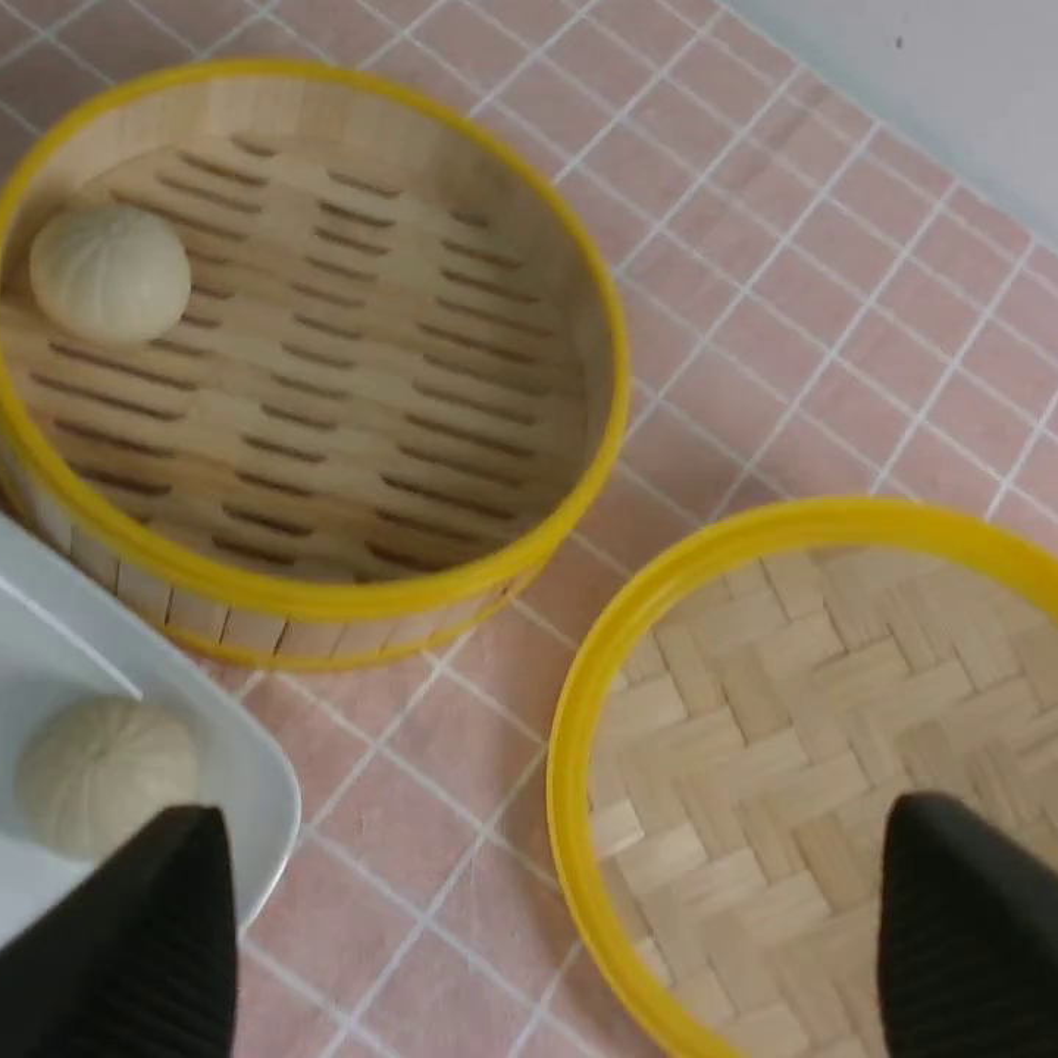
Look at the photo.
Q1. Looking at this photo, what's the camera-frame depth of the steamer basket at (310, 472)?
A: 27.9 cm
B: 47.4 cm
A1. B

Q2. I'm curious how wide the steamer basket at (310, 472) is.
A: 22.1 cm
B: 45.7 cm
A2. A

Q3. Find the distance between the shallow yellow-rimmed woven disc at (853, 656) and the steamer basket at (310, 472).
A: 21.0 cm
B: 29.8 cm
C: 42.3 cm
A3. A

